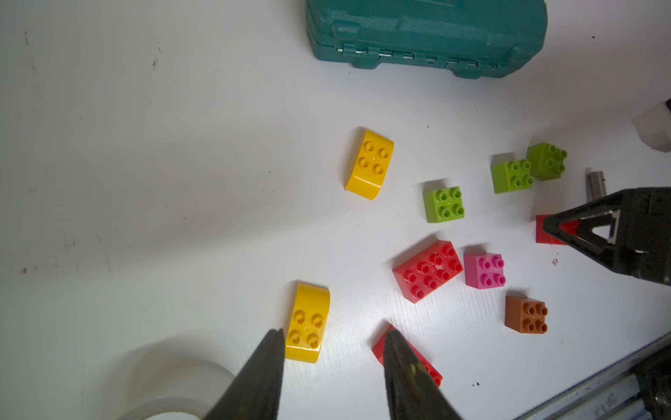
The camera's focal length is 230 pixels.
Q: I need the actual distance from the pink square located at (x=483, y=266) to the yellow brick located at (x=313, y=298), not the on-screen one.
(A) 7 inches
(B) 15 inches
A: (A)
Q: is the yellow brick located at (x=313, y=298) over 3 inches wide
(A) Yes
(B) No
A: (B)
